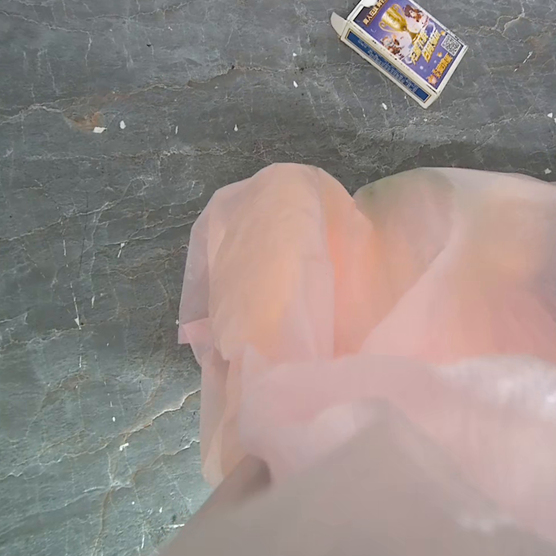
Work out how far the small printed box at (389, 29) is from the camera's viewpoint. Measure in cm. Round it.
About 30cm

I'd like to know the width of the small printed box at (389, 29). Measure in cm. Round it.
About 6cm

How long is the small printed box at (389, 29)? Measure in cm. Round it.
About 9cm

